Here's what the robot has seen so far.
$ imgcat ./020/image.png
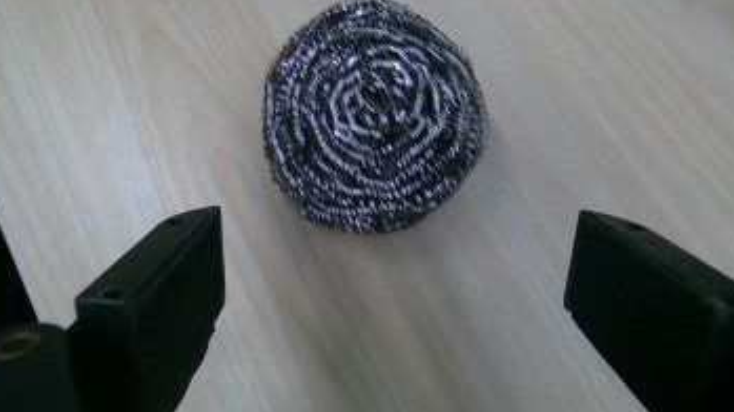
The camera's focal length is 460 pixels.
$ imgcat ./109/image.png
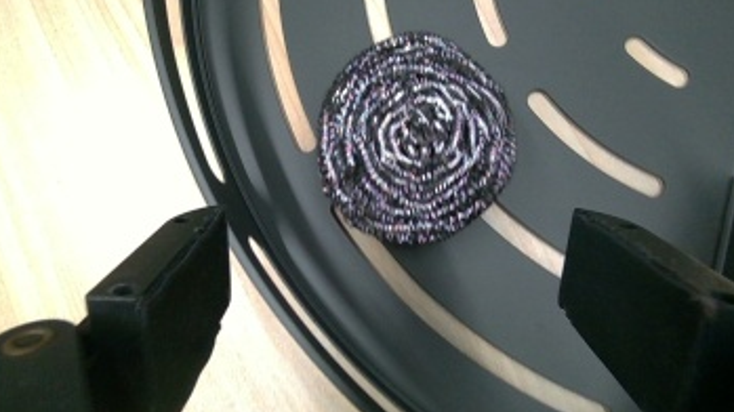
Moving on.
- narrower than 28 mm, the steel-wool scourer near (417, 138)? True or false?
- False.
